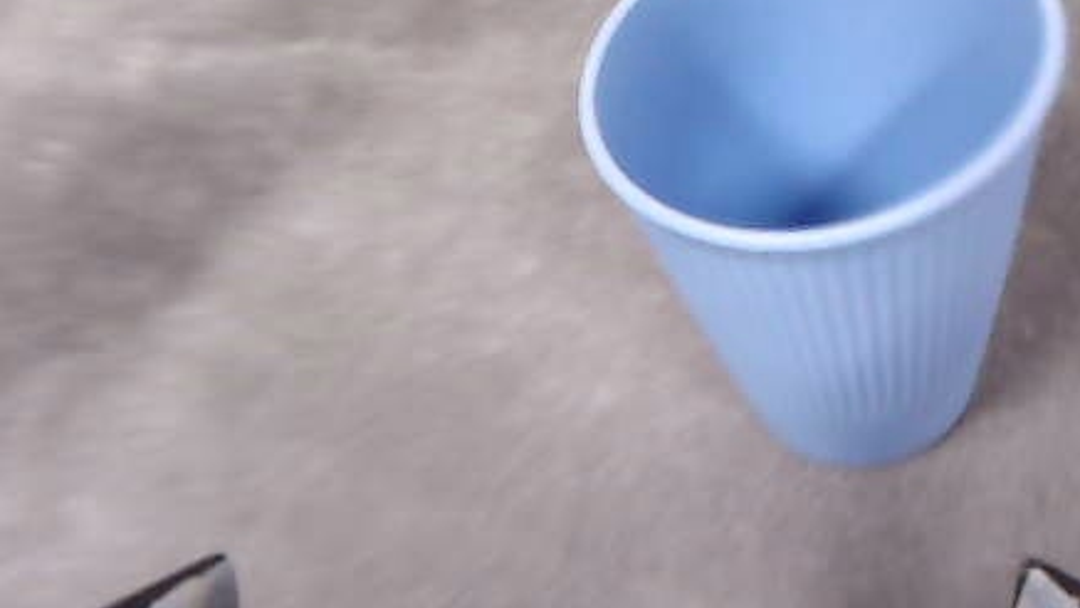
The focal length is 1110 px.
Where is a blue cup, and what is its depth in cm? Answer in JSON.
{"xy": [816, 100], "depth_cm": 24.8}
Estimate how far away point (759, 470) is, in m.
0.275
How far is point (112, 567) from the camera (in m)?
0.308
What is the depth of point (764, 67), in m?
0.239
